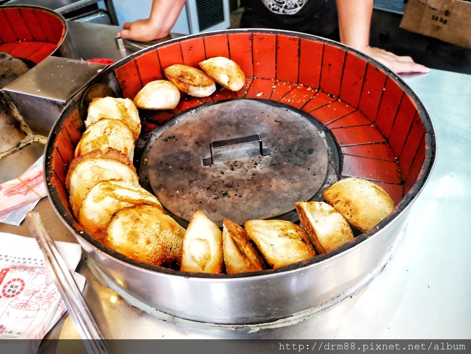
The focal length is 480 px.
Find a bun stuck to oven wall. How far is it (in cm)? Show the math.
Location: (146, 236)
Opposite edges: (110, 222), (181, 249)
Size in pixels = sqrt((181 - 110)^2 + (249 - 222)^2) = 76 px
Actual size: about 11.2 cm
Depth = focal length * actual size / size in pixels = 480 * 11.2 / 76 = 70.7 cm
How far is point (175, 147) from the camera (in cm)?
88.4
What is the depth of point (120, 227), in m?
0.689
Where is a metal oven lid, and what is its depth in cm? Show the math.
Location: (236, 161)
Opposite edges: (141, 168), (326, 155)
Size in pixels = sqrt((326 - 141)^2 + (168 - 155)^2) = 185 px
Actual size: about 32.7 cm
Depth = focal length * actual size / size in pixels = 480 * 32.7 / 185 = 84.8 cm
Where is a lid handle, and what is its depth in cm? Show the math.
Location: (234, 143)
Opposite edges: (202, 159), (261, 141)
Size in pixels = sqrt((261 - 202)^2 + (159 - 141)^2) = 62 px
Actual size: about 10.5 cm
Depth = focal length * actual size / size in pixels = 480 * 10.5 / 62 = 81.3 cm
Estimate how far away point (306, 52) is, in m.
0.992
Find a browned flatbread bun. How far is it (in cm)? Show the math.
Location: (110, 204)
Opposite edges: (78, 220), (143, 188)
Size in pixels = sqrt((143 - 78)^2 + (220 - 188)^2) = 72 px
Actual size: about 11.0 cm
Depth = focal length * actual size / size in pixels = 480 * 11.0 / 72 = 73.3 cm
